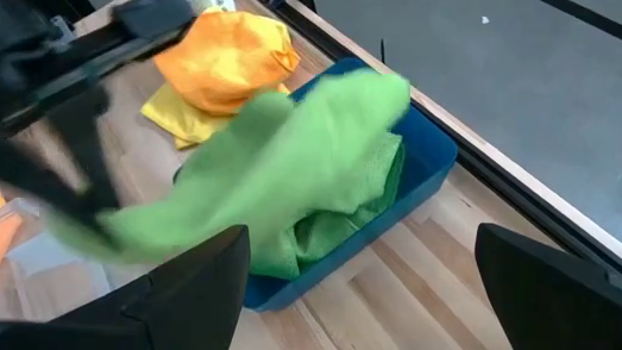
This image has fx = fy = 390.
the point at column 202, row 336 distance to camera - 7.8cm
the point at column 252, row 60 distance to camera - 52.1cm
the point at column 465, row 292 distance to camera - 37.1cm
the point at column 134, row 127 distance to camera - 57.9cm
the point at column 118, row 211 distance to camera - 19.8cm
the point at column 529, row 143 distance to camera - 134.6cm
